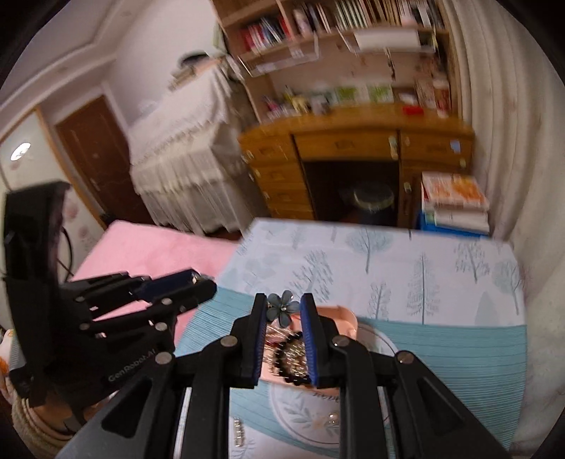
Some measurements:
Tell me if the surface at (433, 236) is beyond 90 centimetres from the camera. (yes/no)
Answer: No.
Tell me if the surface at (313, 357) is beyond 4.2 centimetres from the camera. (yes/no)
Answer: Yes.
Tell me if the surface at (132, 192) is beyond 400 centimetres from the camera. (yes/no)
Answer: No.
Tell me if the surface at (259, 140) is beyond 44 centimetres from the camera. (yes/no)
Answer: Yes.
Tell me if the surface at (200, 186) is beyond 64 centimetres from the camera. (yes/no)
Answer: Yes.
